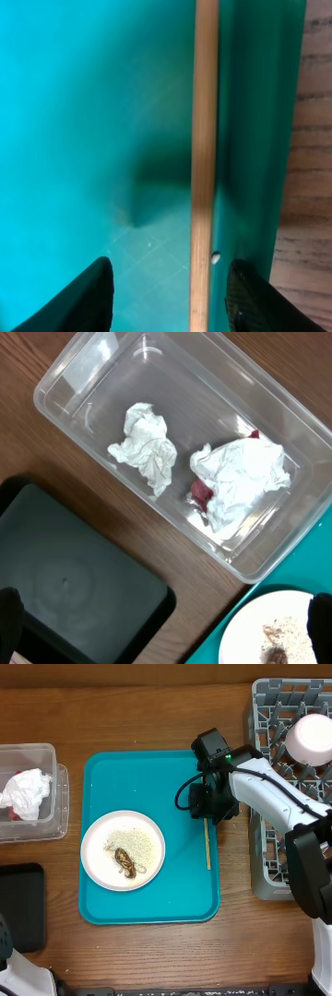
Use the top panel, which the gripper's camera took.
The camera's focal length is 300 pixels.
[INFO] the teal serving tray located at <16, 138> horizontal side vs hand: left
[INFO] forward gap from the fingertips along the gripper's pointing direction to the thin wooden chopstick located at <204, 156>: 1.1 cm
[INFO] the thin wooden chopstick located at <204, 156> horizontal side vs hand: right
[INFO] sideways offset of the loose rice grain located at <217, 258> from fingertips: 1.7 cm right
